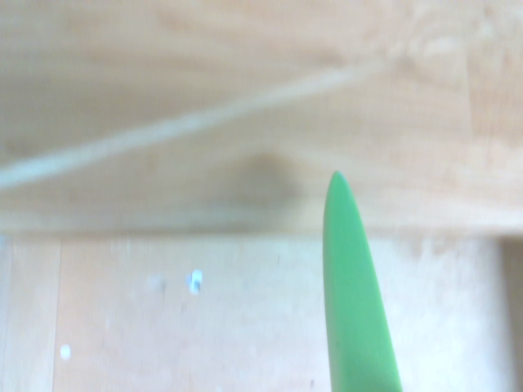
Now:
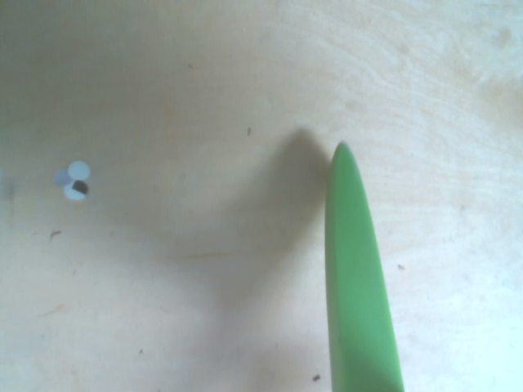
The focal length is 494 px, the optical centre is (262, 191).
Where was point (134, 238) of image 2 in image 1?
[222, 311]
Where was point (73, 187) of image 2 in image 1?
[194, 284]
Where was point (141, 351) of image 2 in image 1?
[224, 371]
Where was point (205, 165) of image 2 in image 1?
[259, 274]
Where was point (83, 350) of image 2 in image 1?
[195, 370]
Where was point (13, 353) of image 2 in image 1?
[159, 371]
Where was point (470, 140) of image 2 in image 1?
[392, 263]
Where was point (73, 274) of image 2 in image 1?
[191, 329]
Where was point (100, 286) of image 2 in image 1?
[205, 336]
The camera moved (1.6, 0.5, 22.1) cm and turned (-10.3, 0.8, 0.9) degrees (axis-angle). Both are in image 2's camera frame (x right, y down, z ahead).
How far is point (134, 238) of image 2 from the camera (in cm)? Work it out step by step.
Same point in image 1: (222, 311)
Lens distortion: small
Corrected for the turn = (222, 311) rotated by (10.3, -0.8, -0.9) degrees = (217, 221)
Parallax in x = 217 - 134 = 83 px
Pixels from centre = 217 - 262 = -45 px
Depth = (focal length * move right - pixels from centre * move ahead) / parallax = (494 * 1.6 - (-45) * 22.1) / 83 = (790.4 - (-994.5)) / 83 = 1784.9 / 83 = 21.5 cm
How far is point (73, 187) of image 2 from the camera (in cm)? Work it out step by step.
Same point in image 1: (194, 284)
Lens distortion: small
Corrected for the turn = (194, 284) rotated by (10.3, -0.8, -0.9) degrees = (189, 195)
Parallax in x = 189 - 73 = 116 px
Pixels from centre = 189 - 262 = -73 px
Depth = (focal length * move right - pixels from centre * move ahead) / parallax = (494 * 1.6 - (-73) * 22.1) / 116 = (790.4 - (-1613.3)) / 116 = 2403.7 / 116 = 20.7 cm
